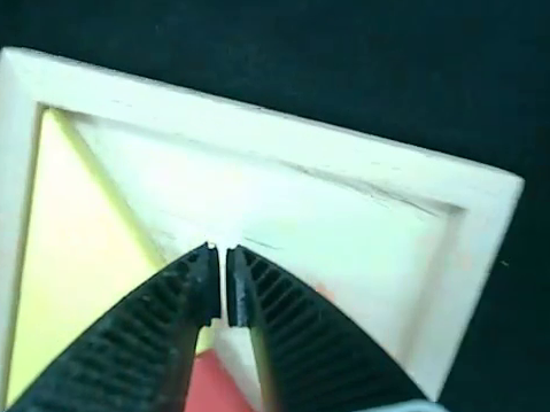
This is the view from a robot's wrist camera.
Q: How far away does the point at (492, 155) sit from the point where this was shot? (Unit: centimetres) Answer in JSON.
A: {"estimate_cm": 13.2}
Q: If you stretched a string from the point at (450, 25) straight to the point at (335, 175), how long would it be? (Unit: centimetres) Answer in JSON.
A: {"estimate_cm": 4.4}
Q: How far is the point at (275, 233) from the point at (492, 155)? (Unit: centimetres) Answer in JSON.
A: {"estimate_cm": 5.8}
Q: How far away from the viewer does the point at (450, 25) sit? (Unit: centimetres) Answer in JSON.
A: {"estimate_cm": 12.4}
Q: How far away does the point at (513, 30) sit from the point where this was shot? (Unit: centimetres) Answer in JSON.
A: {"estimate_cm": 12.4}
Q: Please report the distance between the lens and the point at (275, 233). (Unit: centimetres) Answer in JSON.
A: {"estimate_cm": 13.8}
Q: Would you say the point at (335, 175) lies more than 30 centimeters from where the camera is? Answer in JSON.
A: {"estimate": false}
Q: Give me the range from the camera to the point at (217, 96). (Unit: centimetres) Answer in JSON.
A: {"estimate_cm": 12.8}
